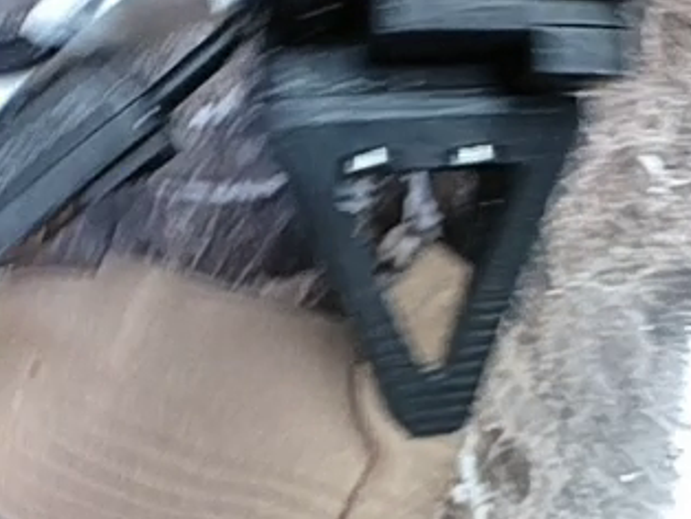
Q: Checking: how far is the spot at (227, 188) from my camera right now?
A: 23.4 centimeters
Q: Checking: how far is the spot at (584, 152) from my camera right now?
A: 22.6 centimeters
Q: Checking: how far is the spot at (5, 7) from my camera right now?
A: 31.2 centimeters
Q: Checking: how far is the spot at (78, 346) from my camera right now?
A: 19.7 centimeters
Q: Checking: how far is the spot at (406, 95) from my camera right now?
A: 14.1 centimeters
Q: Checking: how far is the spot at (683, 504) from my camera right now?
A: 16.4 centimeters
